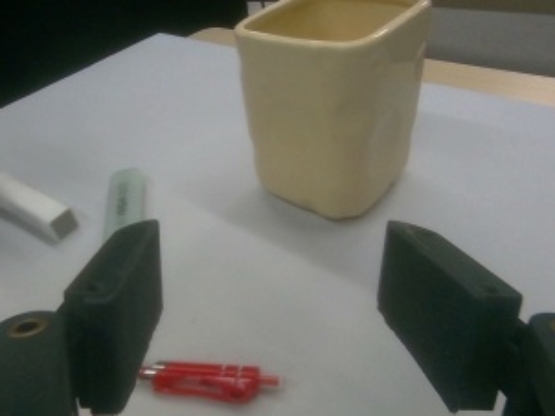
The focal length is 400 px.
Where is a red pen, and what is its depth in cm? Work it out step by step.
Pixel: (230, 383)
Endpoints: (208, 399), (210, 366)
Size in the image = √((210 - 208)² + (399 - 366)²) = 33 px
Actual size ≈ 1.4 cm
Distance from the camera = focal length × actual size / size in the image = 400 × 1.4 / 33 = 17.0 cm
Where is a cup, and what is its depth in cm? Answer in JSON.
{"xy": [331, 52], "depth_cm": 17.7}
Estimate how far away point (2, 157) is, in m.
0.381
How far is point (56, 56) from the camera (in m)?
0.808
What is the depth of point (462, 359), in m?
0.071
